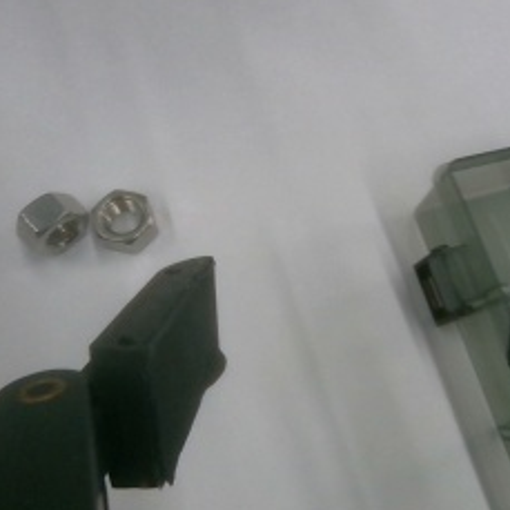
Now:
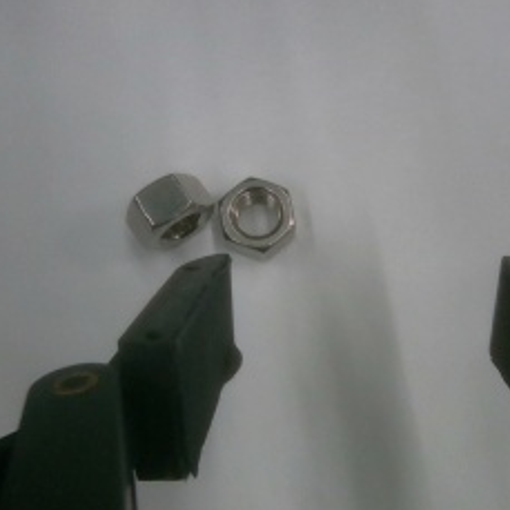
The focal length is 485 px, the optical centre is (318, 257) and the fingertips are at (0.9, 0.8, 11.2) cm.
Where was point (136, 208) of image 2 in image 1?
[23, 222]
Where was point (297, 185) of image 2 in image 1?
[154, 192]
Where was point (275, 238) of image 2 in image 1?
[137, 234]
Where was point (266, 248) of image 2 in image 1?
[131, 241]
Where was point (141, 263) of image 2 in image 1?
[36, 269]
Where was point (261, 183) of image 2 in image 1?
[123, 193]
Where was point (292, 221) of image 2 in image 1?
[152, 219]
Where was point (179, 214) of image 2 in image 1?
[57, 222]
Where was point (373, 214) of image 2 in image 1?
[219, 208]
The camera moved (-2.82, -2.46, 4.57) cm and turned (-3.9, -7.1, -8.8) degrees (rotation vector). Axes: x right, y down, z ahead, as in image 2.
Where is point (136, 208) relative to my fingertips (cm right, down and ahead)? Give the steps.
In image 1: (23, 222)
Lens distortion: small
Without the rotation = (23, 222) rotated by (3.9, 7.1, 8.8) degrees = (108, 154)
Parallax in y = 154 - 208 = -54 px
Pixels from centre = 154 - 257 = -103 px
Depth = (focal length * move down - pixels from centre * move ahead) / parallax = (485 * (-2.46) - (-103) * 4.57) / (-54) = (-1193.1 - (-470.71)) / (-54) = -722.39 / (-54) = 13.4 cm
Right of the camera = (x - centre x) * depth / focal length = (136 - 318) * 13.4 / 485 = -5.0 cm
Down from the camera = (y - centre y) * depth / focal length = (208 - 257) * 13.4 / 485 = -1.4 cm
Offset = (right, down, depth) - fingertips = (-5.0, -1.4, 13.4) - (0.9, 0.8, 11.2) = (-5.9, -2.2, 2.2) cm
Is that point where the fingertips would close? no
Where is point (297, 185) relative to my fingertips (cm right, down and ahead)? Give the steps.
In image 1: (154, 192)
Lens distortion: small
Without the rotation = (154, 192) rotated by (3.9, 7.1, 8.8) degrees = (231, 141)
Parallax in x = 231 - 297 = -66 px
Pixels from centre = 231 - 318 = -87 px
Depth = (focal length * move right - pixels from centre * move ahead) / parallax = (485 * (-2.82) - (-87) * 4.57) / (-66) = (-1367.7 - (-397.59)) / (-66) = -970.11 / (-66) = 14.7 cm
Right of the camera = (x - centre x) * depth / focal length = (297 - 318) * 14.7 / 485 = -0.6 cm
Down from the camera = (y - centre y) * depth / focal length = (185 - 257) * 14.7 / 485 = -2.2 cm
Offset = (right, down, depth) - fingertips = (-0.6, -2.2, 14.7) - (0.9, 0.8, 11.2) = (-1.5, -3.0, 3.5) cm
Is that point where the fingertips would close? no
